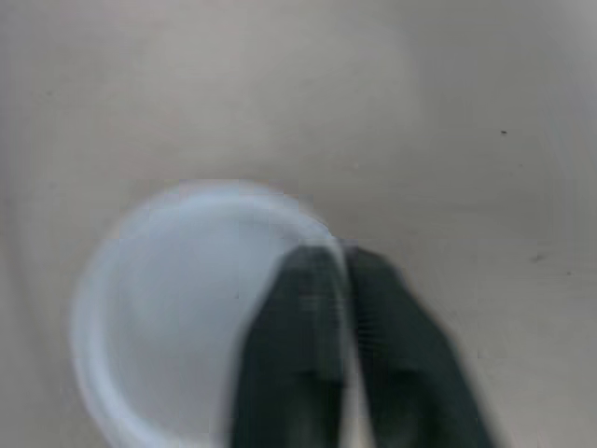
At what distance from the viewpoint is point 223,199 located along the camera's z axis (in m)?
0.101

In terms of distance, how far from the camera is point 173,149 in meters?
0.111

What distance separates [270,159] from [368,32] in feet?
0.168

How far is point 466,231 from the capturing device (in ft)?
0.331

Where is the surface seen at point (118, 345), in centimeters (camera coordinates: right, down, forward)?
(-4.6, 3.1, 9.3)

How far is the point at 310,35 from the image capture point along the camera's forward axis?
4.55 inches

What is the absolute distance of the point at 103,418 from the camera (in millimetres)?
89

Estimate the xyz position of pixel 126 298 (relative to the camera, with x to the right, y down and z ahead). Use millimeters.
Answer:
(-45, 19, 94)

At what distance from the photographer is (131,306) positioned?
3.69 inches

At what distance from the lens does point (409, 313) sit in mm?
70

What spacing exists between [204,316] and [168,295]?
11mm

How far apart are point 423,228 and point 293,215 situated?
0.036 meters

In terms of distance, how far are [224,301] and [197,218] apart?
2.3 cm

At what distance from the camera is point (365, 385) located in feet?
0.219

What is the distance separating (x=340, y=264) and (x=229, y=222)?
0.033 m

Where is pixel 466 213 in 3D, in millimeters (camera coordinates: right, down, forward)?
(47, -3, 102)

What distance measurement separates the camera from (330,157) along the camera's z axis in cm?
10.8
